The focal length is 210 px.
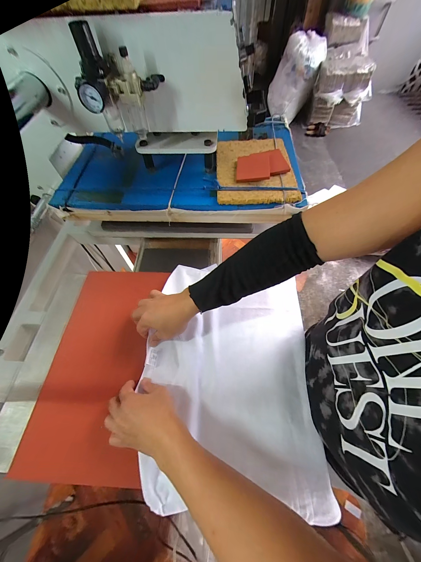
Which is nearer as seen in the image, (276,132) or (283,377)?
(283,377)

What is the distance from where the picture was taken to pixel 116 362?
0.432m

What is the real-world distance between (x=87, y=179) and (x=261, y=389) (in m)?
0.626

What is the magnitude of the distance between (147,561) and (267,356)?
117.1cm

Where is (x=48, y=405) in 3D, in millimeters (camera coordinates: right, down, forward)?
(-303, 233, 389)

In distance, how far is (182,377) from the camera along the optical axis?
0.390m

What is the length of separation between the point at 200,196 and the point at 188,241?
0.226 meters

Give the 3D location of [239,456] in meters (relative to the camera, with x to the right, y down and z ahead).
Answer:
(0.047, 0.282, 0.334)

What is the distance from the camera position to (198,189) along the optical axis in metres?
0.487

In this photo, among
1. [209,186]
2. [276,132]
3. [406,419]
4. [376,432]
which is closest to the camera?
[406,419]

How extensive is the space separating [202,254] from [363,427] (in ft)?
1.823

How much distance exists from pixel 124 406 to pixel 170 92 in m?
0.556

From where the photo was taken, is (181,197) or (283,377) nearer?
(283,377)

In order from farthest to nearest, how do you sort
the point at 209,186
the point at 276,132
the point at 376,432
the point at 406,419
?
the point at 276,132 > the point at 209,186 > the point at 376,432 > the point at 406,419

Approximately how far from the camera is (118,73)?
14.52 inches

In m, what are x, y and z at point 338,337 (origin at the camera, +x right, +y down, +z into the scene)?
(0.177, 0.078, 0.286)

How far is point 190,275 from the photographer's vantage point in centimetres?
51.4

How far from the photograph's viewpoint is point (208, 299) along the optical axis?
34.5 cm

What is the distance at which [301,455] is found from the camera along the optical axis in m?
0.340

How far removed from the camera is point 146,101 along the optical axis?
403 mm

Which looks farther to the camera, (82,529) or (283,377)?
(82,529)

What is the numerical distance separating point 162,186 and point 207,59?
0.235 meters

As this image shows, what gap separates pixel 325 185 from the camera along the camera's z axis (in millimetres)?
2236
